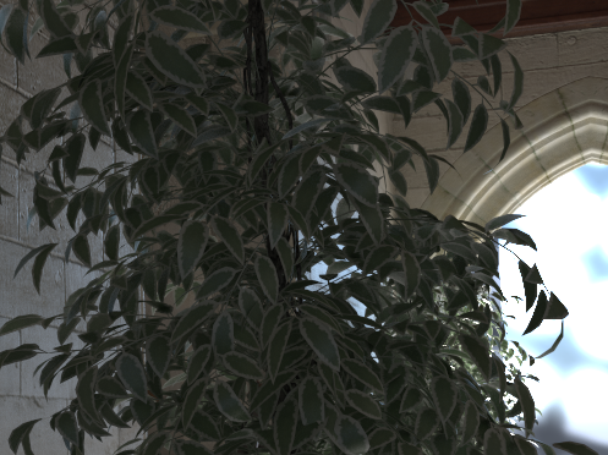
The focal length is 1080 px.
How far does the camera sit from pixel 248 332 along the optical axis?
1.14 meters

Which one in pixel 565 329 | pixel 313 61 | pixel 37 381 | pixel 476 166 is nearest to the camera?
pixel 313 61

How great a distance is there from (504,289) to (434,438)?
20.7 feet

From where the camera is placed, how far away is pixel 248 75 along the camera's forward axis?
141 cm

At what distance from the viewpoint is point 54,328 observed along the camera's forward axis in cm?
203

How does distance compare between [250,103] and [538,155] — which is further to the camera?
[538,155]

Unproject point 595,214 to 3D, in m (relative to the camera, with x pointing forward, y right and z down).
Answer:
(7.36, 1.97, -0.08)

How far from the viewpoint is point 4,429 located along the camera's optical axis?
1822 millimetres

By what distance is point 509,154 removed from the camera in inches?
224

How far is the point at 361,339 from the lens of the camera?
50.1 inches

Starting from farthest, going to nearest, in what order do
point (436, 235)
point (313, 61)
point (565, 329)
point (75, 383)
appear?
point (565, 329), point (75, 383), point (436, 235), point (313, 61)

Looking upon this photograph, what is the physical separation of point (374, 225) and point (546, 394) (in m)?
6.33

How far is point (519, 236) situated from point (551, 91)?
4.55m

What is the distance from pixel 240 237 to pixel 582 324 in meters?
6.44

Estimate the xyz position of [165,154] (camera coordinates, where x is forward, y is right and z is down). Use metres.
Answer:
(1.38, -0.17, -0.09)

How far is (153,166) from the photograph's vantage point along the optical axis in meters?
1.32

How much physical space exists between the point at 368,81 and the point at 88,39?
407mm

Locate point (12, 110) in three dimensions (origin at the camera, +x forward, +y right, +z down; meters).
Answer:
(1.97, -0.51, -0.20)

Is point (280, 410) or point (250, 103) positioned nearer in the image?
point (280, 410)

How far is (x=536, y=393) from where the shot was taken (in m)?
7.23

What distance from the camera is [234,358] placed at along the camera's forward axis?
3.65 feet

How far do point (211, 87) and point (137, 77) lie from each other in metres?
0.17

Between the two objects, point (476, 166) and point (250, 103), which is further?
point (476, 166)
